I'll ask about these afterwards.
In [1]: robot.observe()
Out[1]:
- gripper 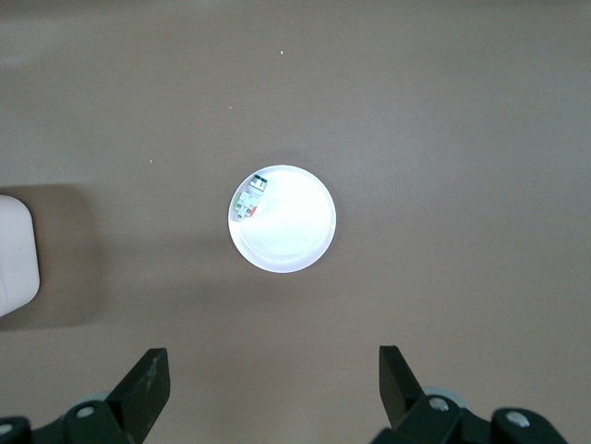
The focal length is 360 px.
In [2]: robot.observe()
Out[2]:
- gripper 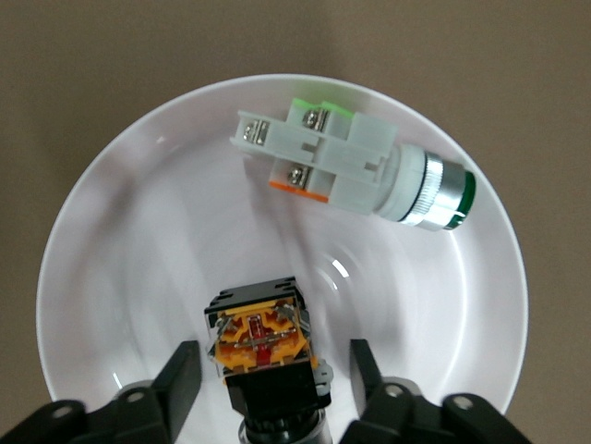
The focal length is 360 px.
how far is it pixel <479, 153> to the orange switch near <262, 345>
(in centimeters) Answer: 11.6
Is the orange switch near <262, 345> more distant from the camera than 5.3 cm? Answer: yes
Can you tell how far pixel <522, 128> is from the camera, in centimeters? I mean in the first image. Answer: 61.6
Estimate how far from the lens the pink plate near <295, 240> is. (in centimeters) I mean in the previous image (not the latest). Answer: 62.9
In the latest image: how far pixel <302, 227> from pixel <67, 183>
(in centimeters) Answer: 9.7
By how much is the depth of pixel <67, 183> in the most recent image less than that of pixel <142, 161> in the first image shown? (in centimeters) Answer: 48.0
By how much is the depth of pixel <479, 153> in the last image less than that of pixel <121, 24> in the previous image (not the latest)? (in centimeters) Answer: 45.9
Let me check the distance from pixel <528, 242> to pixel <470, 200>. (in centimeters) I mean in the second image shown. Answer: 5.6
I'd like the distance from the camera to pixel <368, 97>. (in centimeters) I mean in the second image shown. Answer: 12.5
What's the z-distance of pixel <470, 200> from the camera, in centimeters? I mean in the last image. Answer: 11.9
